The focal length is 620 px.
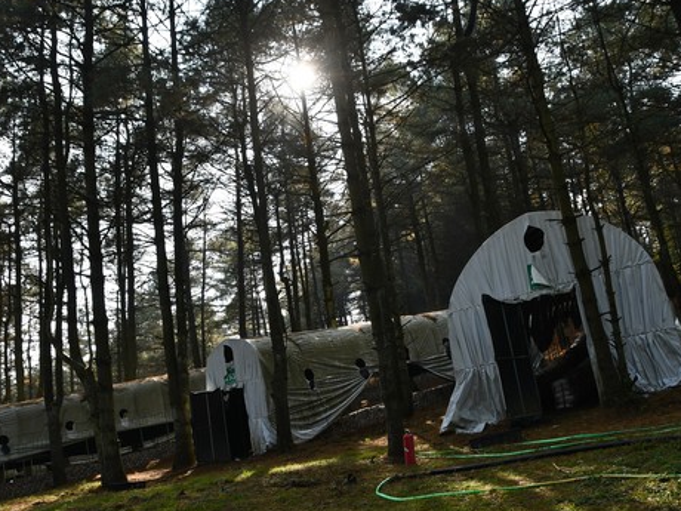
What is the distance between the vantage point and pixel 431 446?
1056 centimetres

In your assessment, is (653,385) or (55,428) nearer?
(653,385)

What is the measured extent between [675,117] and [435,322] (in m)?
9.36

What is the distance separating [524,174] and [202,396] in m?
13.3

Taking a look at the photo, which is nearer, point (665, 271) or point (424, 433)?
point (424, 433)

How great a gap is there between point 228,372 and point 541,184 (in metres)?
17.4

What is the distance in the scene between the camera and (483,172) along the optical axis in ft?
45.2

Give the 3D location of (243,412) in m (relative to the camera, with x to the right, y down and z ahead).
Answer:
(-2.51, 4.07, 16.00)

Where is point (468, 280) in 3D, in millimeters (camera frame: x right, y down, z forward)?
(2637, 518, 12776)

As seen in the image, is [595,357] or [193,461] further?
[193,461]

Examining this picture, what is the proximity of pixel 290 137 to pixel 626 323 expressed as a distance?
36.4 feet

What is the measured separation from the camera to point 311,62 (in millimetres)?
13087

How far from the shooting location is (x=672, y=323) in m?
11.2

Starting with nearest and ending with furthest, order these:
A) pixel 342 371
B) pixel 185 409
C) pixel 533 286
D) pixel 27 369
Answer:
pixel 533 286 < pixel 185 409 < pixel 342 371 < pixel 27 369

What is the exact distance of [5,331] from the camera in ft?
90.4

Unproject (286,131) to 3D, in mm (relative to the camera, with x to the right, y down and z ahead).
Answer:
(-1782, -4097, 20321)

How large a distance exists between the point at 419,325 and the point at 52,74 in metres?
12.5

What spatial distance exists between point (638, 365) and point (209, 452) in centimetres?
979

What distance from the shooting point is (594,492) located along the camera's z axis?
17.0 feet

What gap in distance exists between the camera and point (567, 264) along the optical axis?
11650 millimetres

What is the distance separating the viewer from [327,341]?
17.8 metres

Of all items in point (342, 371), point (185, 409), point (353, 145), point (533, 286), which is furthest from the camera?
point (342, 371)

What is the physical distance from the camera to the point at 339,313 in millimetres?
50584
